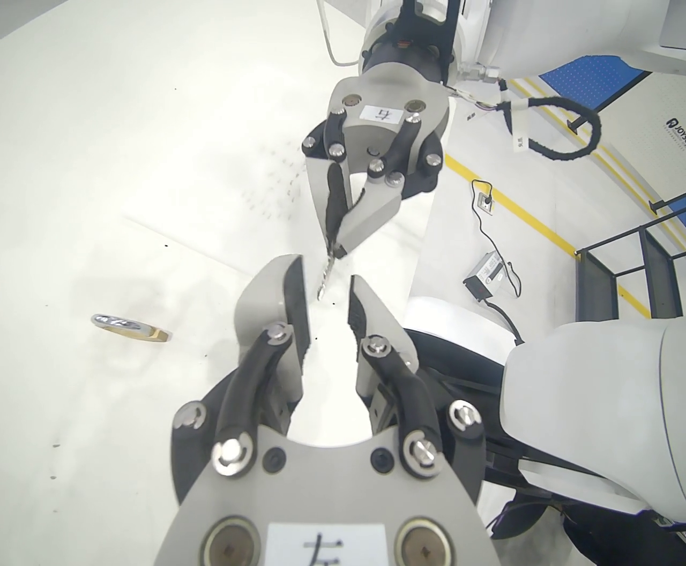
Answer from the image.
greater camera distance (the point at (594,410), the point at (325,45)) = The point at (325,45).
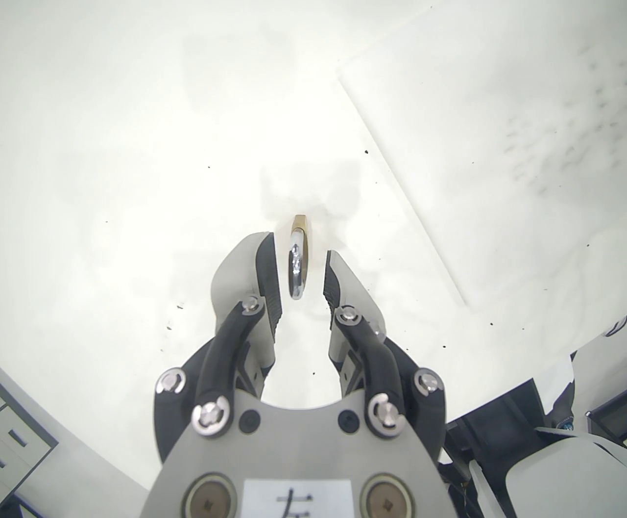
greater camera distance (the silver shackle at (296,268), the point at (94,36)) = The point at (94,36).
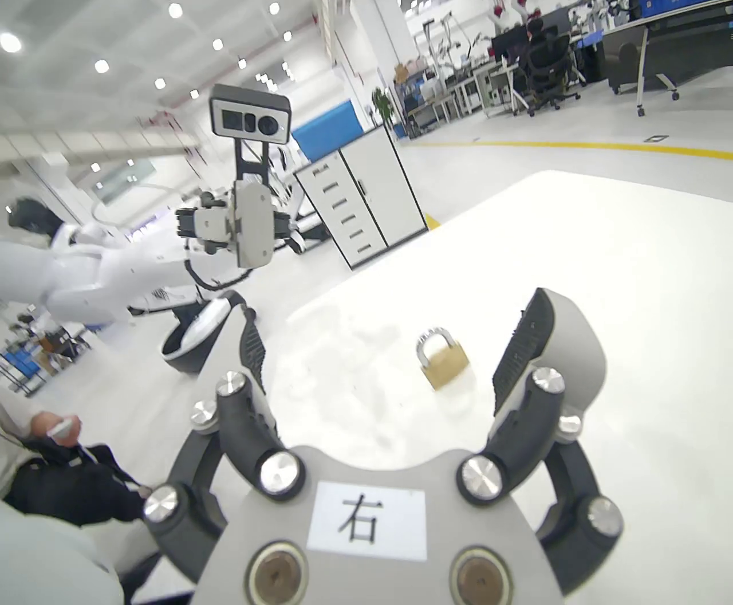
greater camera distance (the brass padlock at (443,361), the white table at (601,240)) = The white table.
